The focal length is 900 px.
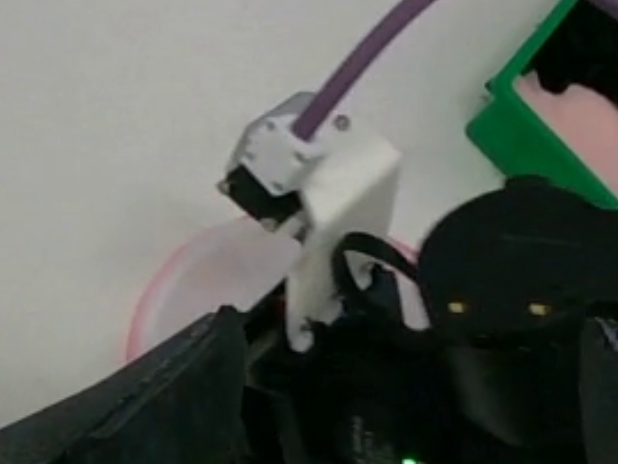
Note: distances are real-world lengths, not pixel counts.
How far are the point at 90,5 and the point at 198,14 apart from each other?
7.0 cm

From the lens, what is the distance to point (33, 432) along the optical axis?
10.0 cm

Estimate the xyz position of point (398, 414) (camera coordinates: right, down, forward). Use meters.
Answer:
(0.031, 0.063, 0.308)

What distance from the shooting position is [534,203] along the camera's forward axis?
0.824ft

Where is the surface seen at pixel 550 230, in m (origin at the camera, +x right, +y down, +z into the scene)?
(0.066, 0.000, 0.242)

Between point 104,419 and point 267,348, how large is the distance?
0.21 metres

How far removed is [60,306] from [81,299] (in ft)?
0.04

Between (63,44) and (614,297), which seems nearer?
(614,297)

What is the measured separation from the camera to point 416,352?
31.4cm

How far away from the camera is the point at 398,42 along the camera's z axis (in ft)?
2.23

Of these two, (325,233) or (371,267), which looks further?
(371,267)

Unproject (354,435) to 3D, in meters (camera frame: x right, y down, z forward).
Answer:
(0.017, 0.072, 0.319)

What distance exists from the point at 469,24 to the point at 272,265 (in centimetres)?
32.9

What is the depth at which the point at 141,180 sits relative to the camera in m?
0.51

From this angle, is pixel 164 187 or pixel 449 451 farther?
pixel 164 187

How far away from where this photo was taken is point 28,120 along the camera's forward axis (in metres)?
0.49

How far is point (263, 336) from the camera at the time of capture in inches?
12.51

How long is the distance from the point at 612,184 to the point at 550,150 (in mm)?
109

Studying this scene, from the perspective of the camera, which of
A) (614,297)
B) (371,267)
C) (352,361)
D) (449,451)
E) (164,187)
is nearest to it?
(614,297)

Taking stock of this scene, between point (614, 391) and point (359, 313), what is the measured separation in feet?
0.71

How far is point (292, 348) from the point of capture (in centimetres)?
31.8

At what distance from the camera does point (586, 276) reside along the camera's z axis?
0.741 ft

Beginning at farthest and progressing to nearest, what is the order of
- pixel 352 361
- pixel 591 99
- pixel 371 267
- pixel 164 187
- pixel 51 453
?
pixel 591 99, pixel 164 187, pixel 371 267, pixel 352 361, pixel 51 453
